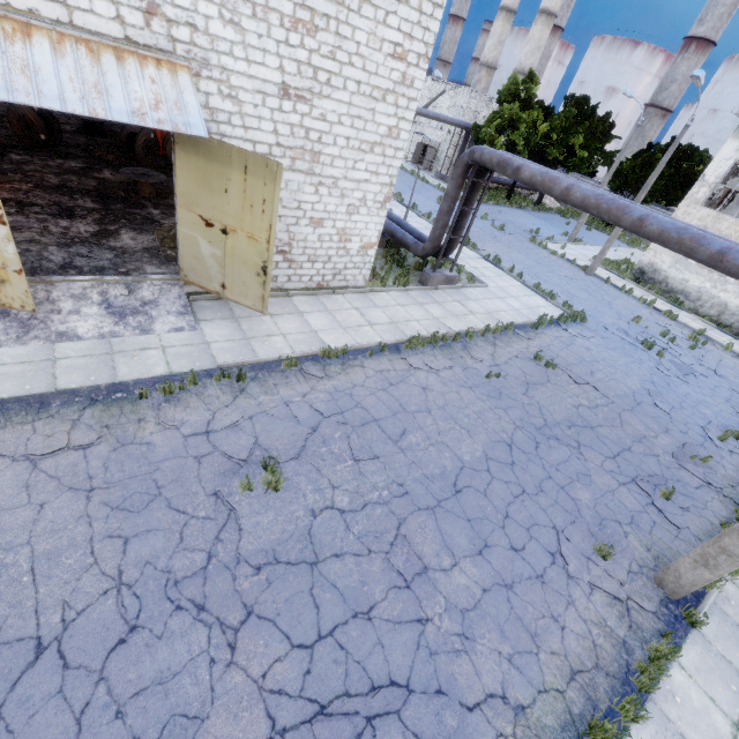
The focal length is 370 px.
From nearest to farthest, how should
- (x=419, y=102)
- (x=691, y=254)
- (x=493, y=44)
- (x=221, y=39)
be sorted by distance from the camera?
(x=221, y=39)
(x=691, y=254)
(x=419, y=102)
(x=493, y=44)

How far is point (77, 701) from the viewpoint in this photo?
411cm

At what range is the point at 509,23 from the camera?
51719 mm

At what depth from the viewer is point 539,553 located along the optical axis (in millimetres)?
7105

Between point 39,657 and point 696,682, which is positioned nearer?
point 39,657

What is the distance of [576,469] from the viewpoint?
9258 millimetres

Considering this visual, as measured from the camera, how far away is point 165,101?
23.4 ft

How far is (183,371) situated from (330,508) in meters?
4.61

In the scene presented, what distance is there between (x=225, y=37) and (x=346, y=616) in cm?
1119

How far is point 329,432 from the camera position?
26.1 ft

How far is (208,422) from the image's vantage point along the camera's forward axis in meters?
7.47

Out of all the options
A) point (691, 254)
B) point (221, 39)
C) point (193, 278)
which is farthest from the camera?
point (193, 278)

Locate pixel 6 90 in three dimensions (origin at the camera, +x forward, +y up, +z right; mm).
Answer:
(5770, 4354, -5670)

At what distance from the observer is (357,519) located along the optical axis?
6.68m

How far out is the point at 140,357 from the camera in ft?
27.4

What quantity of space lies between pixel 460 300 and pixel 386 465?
31.9ft

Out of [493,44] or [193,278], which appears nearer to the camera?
[193,278]

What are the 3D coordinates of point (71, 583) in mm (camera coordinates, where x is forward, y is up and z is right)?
(4898, -2840, -3957)

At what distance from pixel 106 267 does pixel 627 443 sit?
50.6ft

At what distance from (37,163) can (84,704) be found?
17933mm

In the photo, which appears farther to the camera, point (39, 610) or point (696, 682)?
point (696, 682)

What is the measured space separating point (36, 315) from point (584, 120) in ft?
149

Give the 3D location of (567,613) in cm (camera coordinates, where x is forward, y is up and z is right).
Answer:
(634, -419, 340)
